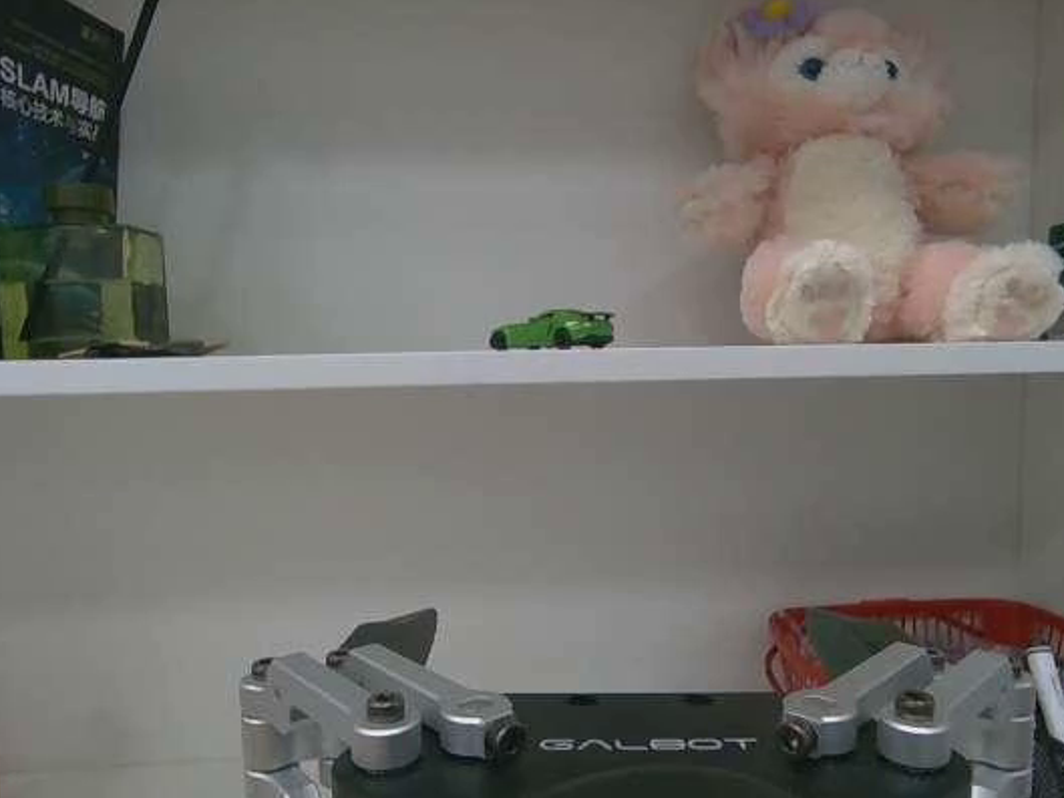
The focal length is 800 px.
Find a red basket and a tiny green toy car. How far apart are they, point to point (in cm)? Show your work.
Red basket: at (952, 624), depth ≈ 72.3 cm
Tiny green toy car: at (564, 326), depth ≈ 46.8 cm
Offset across the image ≈ 42.0 cm
Depth offset = 72.3 - 46.8 = 25.5 cm
Distance = √(offset across the image² + depth offset²) = √(42.0² + 25.5²) = 49.1 cm
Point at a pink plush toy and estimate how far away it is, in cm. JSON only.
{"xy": [827, 101], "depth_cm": 55.4}
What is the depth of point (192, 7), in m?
0.621
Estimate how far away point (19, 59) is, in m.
0.528
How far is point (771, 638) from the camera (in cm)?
71.9
